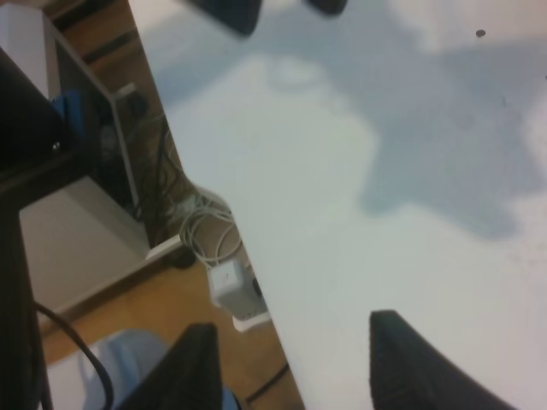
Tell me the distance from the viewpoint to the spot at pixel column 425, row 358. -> 9 centimeters
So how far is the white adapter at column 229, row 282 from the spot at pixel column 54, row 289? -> 41 centimeters
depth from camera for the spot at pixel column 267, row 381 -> 102 centimeters
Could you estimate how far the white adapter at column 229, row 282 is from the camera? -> 96 centimeters
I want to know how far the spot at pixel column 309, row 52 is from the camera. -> 44 centimeters
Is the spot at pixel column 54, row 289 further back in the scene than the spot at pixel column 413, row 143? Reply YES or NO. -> YES
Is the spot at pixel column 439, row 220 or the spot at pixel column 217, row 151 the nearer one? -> the spot at pixel column 439, row 220
